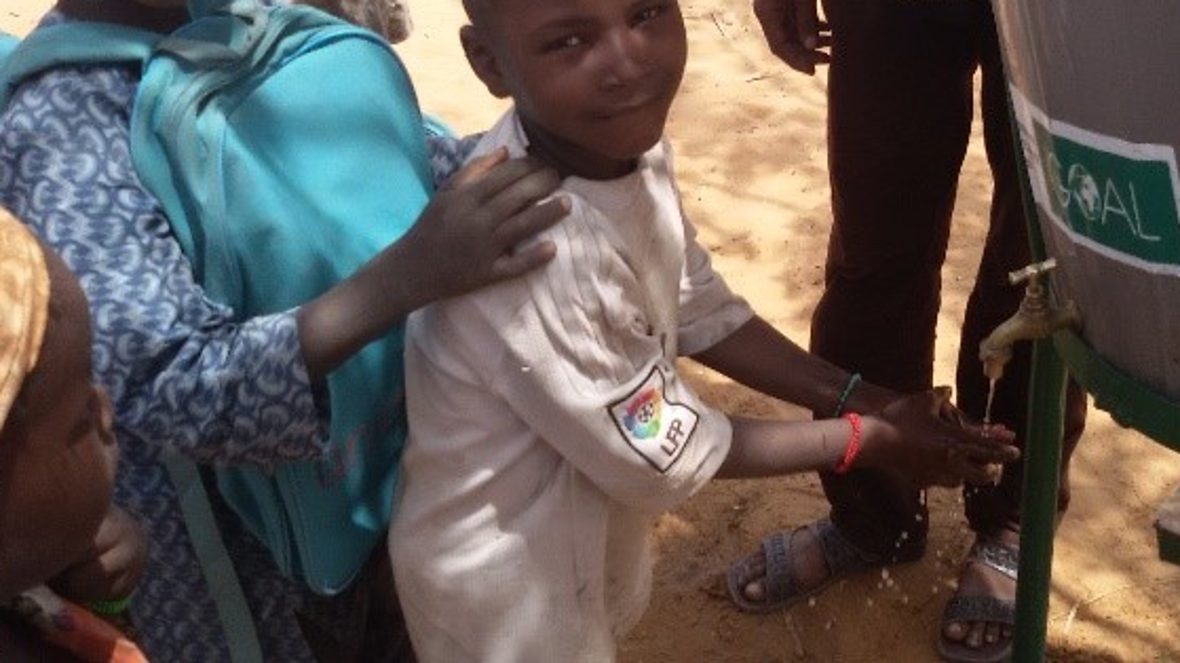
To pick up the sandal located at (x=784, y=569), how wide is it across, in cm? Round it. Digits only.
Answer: 10
